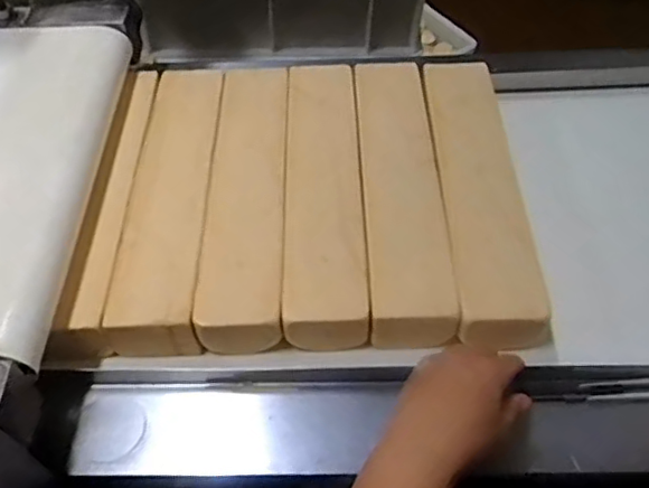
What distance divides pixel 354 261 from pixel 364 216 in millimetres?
55

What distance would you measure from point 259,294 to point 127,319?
11.4 cm

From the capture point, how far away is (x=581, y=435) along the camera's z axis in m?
0.530

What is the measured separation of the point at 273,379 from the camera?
0.555 meters

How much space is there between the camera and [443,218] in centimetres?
61.4

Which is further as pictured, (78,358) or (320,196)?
(320,196)

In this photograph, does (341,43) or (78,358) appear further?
(341,43)

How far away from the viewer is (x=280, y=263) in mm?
583

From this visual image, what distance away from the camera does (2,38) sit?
0.730 m

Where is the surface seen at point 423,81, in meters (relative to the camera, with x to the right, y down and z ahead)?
(0.114, -0.188, 0.740)

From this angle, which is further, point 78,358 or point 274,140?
point 274,140

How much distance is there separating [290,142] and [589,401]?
387mm

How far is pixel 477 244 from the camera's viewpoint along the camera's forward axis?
598 millimetres

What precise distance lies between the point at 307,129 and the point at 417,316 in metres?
0.259

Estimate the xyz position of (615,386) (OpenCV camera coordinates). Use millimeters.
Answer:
(251, 123, 552)

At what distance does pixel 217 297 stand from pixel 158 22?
57.7 centimetres

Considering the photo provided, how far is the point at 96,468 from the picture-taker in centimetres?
51.5

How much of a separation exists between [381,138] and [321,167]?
74 millimetres

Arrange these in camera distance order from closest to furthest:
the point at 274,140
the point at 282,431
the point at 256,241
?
the point at 282,431
the point at 256,241
the point at 274,140

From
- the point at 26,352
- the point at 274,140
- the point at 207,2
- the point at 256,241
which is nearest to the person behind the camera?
the point at 26,352

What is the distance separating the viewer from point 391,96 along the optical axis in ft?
2.358

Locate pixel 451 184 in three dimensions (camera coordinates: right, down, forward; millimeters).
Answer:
(126, -59, 635)

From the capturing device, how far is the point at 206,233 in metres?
0.609
